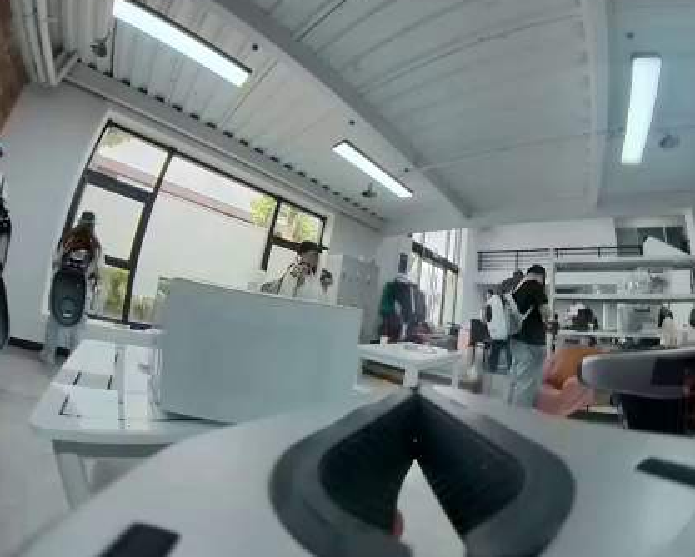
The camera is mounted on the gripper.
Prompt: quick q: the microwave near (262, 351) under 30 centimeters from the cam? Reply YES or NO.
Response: NO

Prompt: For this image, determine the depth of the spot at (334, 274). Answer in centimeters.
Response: 391.9

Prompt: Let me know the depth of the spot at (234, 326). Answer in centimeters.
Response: 43.8

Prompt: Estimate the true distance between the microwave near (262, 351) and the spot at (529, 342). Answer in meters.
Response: 2.260

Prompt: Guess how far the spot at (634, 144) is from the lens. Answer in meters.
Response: 1.005

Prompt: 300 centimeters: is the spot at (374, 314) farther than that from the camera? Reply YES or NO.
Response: YES

